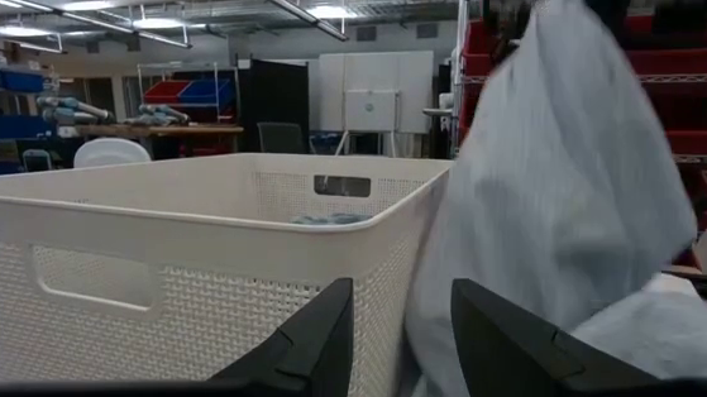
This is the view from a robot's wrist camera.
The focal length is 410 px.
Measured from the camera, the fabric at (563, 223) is 225 mm away.
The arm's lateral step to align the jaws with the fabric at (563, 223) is 96 mm to the right.
